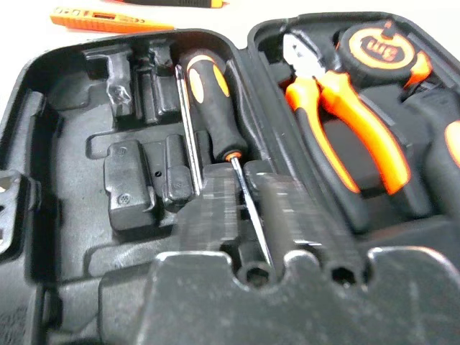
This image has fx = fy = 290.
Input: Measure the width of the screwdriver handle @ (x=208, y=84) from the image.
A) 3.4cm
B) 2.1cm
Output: B)
